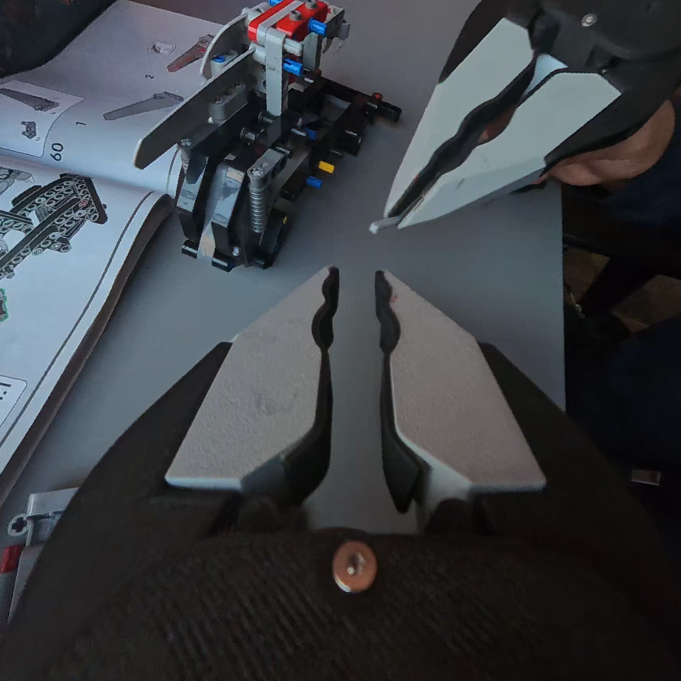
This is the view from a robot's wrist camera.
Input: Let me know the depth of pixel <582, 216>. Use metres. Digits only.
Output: 0.364
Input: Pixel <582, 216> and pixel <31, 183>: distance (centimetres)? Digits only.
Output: 44.8
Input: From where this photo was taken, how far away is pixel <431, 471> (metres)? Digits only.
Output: 0.068
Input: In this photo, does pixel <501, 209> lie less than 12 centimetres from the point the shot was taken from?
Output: no
